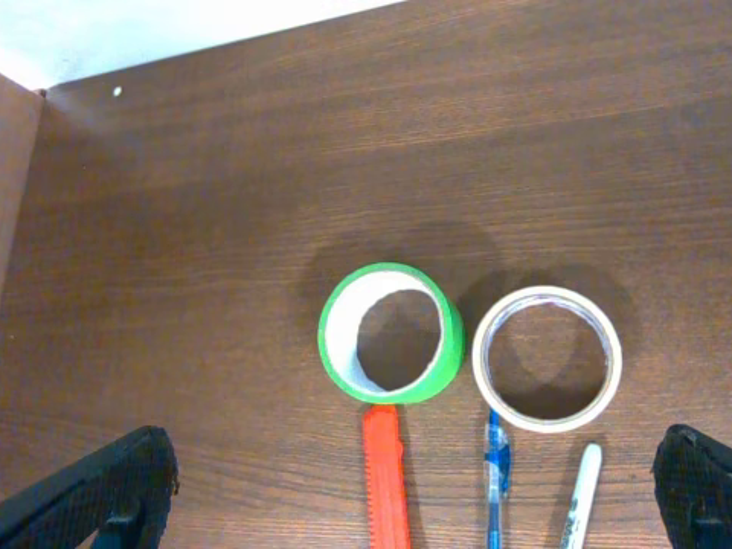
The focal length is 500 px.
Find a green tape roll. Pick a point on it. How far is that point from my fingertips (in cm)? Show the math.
Where the fingertips would meet: pixel (414, 451), depth ≈ 9.5 cm
Green tape roll: pixel (383, 279), depth ≈ 34.5 cm
Ahead = object depth − fingertip depth = 34.5 − 9.5 = 25.0 cm
Right of the fingertips ≈ -2.4 cm
Down from the fingertips ≈ -3.1 cm
Straight-line distance = √(ahead² + right² + down²) = √(25.0² + (-2.4)² + (-3.1)²) = 25.3 cm
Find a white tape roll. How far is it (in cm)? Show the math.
Location: (536, 296)
Edges: (473, 359), (621, 359)
Size in the image = 621 − 473 = 148 px
Real size ≈ 9.0 cm
Distance from the camera = focal length × real size / size in the image = 500 × 9.0 / 148 = 30.4 cm
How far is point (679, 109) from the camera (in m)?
0.352
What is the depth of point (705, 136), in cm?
34.2
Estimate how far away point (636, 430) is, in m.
0.308
